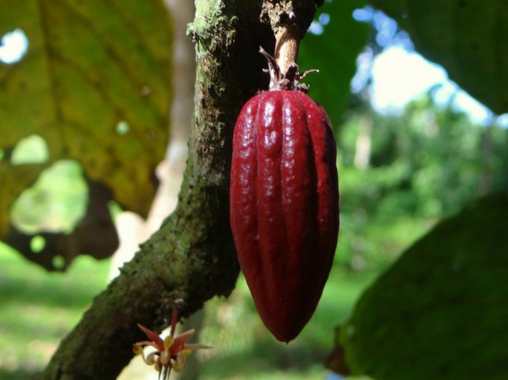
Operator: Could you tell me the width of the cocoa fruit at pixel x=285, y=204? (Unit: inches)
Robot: About 1.1 inches
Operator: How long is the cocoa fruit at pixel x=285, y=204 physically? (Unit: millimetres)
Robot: About 77 millimetres
